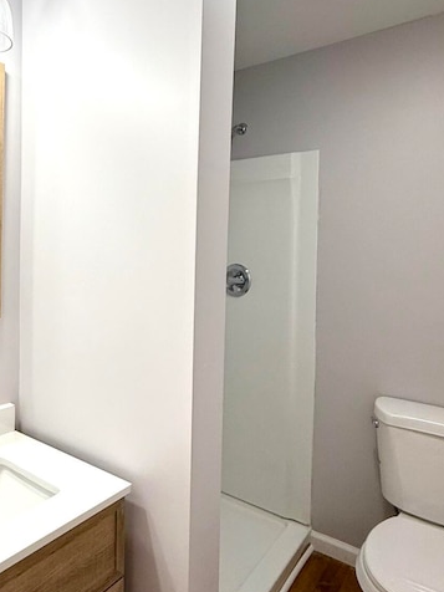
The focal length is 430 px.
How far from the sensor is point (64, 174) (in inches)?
45.4

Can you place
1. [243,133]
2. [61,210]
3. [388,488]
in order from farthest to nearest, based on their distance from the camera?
[243,133]
[388,488]
[61,210]

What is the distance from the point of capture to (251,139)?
2.29 m

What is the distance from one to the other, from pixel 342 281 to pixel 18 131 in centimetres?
154

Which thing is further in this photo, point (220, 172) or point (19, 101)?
point (19, 101)

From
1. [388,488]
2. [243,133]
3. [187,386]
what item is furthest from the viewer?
[243,133]

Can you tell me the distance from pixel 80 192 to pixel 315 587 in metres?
1.97

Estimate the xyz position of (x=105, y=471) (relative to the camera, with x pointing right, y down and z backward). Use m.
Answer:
(-0.31, 0.45, -1.12)

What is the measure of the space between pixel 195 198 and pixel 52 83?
63cm

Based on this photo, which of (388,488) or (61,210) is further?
(388,488)

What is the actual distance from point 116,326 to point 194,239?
330 millimetres

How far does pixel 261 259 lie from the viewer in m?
2.31

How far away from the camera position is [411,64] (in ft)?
6.15

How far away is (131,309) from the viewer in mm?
1055

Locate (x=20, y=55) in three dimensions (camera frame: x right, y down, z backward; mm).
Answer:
(-619, -739, -1201)

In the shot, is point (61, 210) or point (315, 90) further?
point (315, 90)

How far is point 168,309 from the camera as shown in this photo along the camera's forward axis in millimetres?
991

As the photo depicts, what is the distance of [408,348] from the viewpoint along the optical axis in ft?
6.49

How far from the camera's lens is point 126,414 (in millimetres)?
1092

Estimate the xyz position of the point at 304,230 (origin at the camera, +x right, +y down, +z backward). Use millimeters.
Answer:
(394, -338, -2193)

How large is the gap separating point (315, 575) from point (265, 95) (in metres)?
2.33

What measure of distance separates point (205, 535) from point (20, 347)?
29.7 inches

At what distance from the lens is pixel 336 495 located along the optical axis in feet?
7.26
